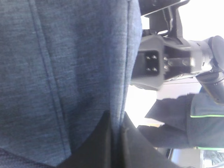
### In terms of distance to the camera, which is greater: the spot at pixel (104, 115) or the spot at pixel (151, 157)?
The spot at pixel (104, 115).

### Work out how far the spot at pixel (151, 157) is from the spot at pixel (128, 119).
Roughly 0.036 m.

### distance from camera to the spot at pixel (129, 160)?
Roughly 0.065 m.

